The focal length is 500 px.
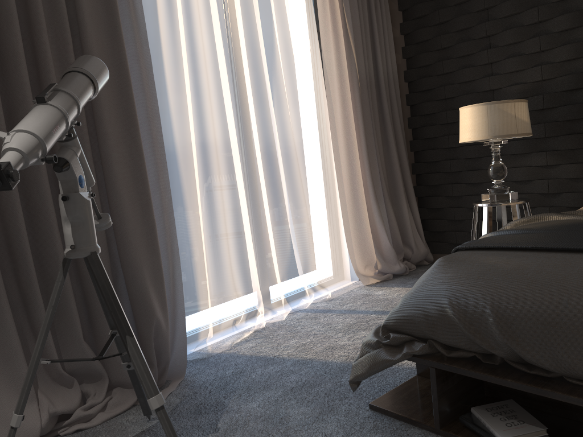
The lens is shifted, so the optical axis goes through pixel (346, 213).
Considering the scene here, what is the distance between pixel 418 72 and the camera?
4.23 metres

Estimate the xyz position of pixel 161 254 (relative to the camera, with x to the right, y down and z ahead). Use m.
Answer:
(-0.89, 0.20, 2.41)

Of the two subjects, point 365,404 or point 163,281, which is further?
point 163,281

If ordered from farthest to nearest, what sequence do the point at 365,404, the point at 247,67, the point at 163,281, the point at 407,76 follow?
the point at 407,76 > the point at 247,67 > the point at 163,281 > the point at 365,404

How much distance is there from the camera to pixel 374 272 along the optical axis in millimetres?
3982

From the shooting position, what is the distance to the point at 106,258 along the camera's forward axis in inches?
85.0

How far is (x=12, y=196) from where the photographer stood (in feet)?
6.19

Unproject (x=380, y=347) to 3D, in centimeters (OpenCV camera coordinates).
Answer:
(12, 48, 181)

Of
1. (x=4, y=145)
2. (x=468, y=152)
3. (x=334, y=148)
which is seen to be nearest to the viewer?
(x=4, y=145)

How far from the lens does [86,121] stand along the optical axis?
2.14 m

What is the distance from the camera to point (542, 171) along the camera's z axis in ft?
11.9

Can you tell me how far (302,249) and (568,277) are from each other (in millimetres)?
2204

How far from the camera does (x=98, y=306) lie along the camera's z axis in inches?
81.7

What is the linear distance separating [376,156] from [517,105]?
1256 mm

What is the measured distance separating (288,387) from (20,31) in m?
1.84

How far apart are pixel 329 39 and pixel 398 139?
1.09 meters

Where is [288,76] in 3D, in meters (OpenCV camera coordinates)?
(-0.39, -0.92, 3.37)

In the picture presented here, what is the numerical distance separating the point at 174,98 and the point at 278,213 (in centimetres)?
98

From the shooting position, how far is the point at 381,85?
4145 millimetres

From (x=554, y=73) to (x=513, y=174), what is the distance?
762 mm

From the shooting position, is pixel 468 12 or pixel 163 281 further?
pixel 468 12

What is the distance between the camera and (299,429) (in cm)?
182
